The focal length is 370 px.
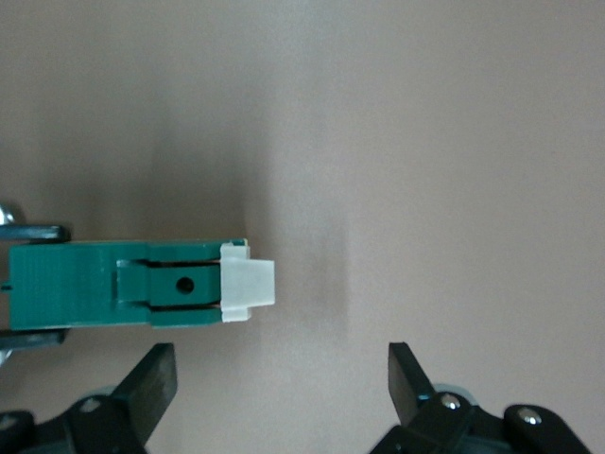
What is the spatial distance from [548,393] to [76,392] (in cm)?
31.4

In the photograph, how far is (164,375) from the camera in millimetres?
141

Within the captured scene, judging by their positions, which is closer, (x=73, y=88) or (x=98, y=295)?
(x=98, y=295)

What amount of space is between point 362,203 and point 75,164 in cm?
17.7

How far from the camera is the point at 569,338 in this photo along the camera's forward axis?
0.859 feet

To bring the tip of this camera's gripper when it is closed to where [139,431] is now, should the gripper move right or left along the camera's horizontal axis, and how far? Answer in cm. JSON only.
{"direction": "left", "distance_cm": 4.4}

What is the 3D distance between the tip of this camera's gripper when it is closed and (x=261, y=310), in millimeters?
69

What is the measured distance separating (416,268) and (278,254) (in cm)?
9.3

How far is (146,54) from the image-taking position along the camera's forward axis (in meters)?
0.221

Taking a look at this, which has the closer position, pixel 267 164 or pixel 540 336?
pixel 267 164

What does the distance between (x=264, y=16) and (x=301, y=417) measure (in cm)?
25.8

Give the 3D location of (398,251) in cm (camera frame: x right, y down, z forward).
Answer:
(6.2, 1.5, 24.3)

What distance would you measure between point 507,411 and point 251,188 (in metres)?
0.174

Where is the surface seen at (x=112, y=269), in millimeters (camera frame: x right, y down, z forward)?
(-99, 21, 187)

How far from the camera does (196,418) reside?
0.224m

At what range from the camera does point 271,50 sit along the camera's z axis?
0.232 meters

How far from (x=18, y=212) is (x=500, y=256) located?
0.307m

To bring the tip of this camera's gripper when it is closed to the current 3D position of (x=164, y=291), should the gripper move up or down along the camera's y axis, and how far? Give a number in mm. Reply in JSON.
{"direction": "up", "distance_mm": 29}

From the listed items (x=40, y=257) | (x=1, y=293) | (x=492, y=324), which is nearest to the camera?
(x=40, y=257)

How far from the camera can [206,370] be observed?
225 millimetres

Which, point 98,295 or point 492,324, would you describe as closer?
point 98,295

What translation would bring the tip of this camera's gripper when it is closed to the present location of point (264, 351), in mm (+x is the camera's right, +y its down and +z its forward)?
(-15, 18, 66)

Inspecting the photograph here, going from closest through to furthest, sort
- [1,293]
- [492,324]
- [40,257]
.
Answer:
[40,257], [1,293], [492,324]

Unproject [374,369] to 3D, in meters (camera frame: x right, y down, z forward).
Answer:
(0.046, 0.093, 0.240)

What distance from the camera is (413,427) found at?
0.097 m

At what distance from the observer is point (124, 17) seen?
8.65 inches

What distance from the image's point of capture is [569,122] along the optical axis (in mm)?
263
